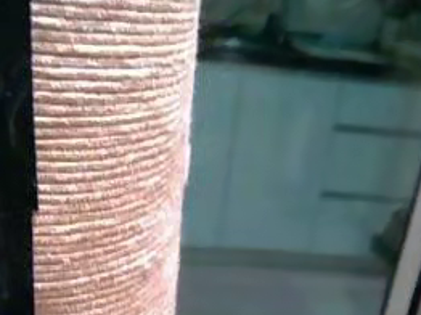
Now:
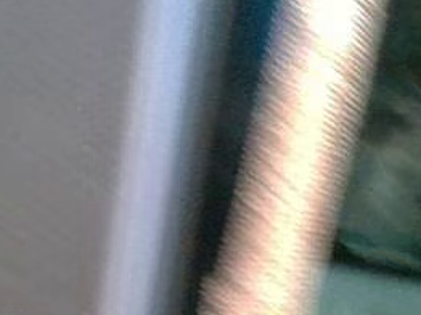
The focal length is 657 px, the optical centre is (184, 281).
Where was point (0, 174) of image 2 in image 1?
out of view
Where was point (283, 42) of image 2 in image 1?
out of view
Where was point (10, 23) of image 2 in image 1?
out of view
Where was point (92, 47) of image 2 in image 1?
out of view
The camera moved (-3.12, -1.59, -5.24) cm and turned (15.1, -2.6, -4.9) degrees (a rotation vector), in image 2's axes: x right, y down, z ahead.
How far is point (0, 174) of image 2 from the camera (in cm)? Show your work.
Match in image 1: out of view, so can't triangulate
Estimated depth ≈ 13.1 cm
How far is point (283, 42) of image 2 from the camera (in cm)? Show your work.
Match in image 1: out of view, so can't triangulate
Estimated depth ≈ 13.5 cm
